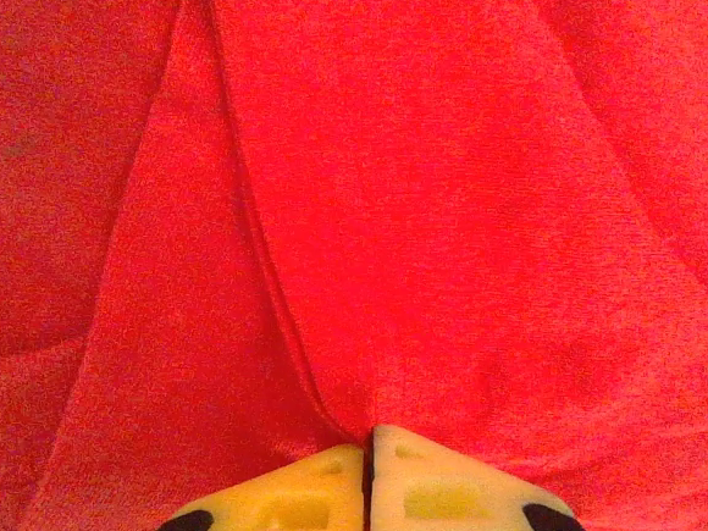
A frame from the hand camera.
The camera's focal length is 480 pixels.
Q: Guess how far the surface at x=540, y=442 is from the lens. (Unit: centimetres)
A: 9.8
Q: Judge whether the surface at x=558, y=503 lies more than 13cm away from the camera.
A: No
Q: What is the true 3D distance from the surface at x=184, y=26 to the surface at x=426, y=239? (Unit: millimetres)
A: 58
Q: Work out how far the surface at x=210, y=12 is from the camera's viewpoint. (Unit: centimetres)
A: 8.7
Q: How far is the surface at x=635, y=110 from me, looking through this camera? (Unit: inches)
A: 3.6
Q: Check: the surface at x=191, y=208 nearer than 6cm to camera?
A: No
